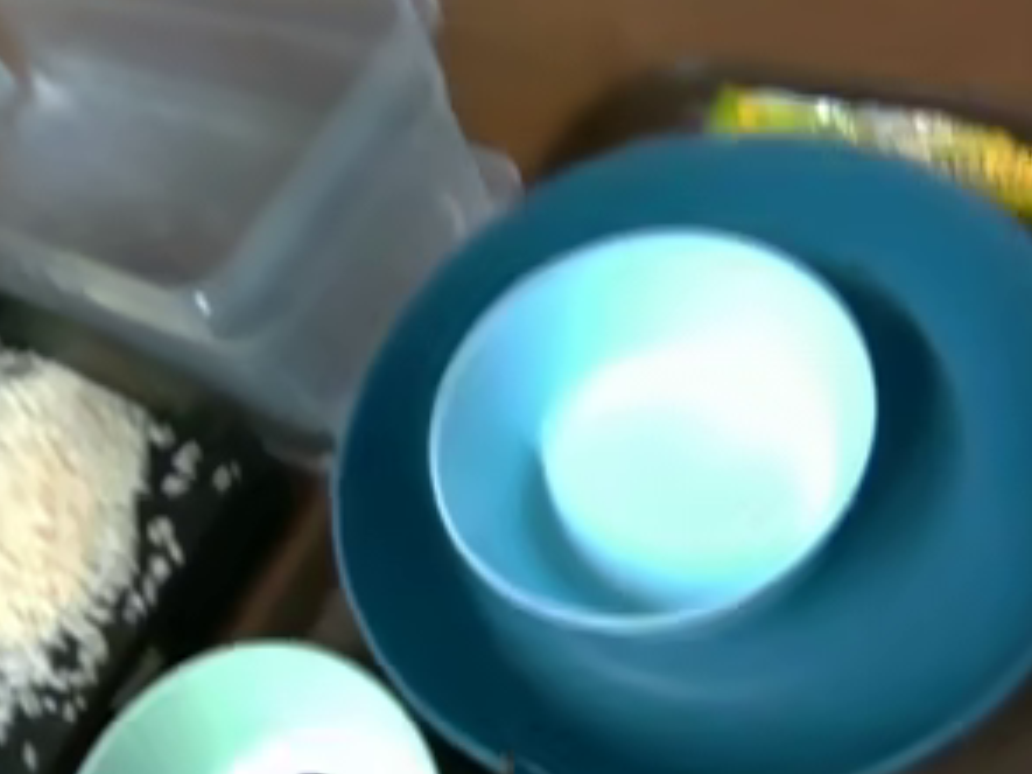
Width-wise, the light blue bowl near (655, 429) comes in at 4.7 in.
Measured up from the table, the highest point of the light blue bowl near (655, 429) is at 1.9 in.
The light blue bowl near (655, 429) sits 13.9 in from the camera.
